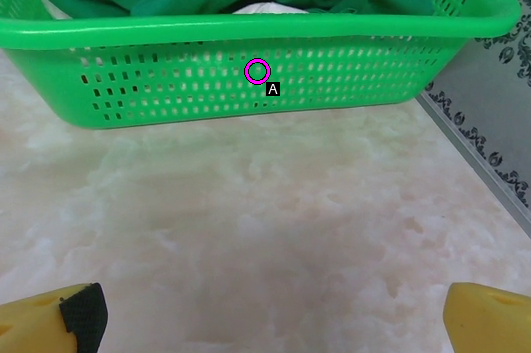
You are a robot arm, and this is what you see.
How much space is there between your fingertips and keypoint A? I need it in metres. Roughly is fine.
0.16 meters.
